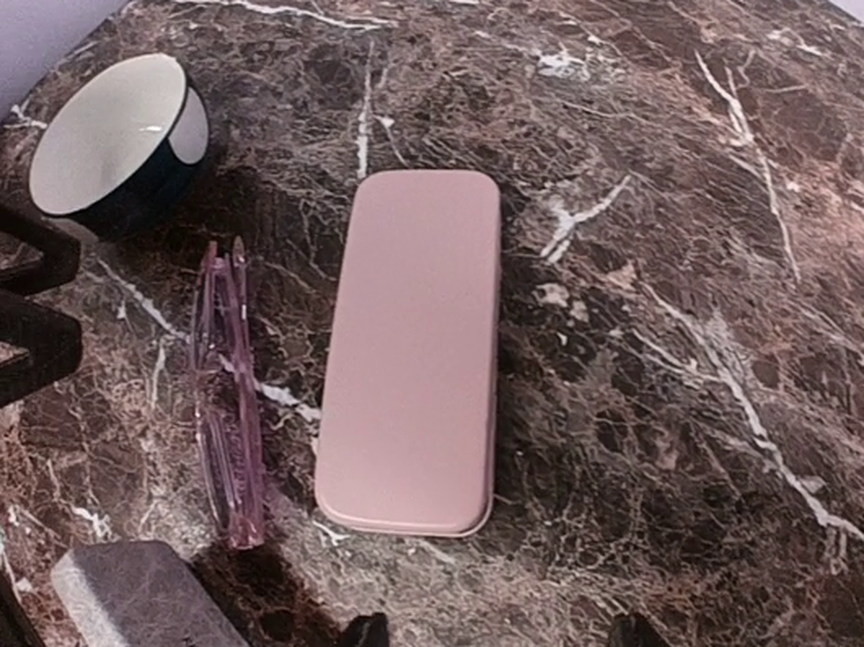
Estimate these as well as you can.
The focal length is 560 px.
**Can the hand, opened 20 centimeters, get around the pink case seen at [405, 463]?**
yep

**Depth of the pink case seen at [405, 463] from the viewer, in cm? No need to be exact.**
Close to 21 centimeters.

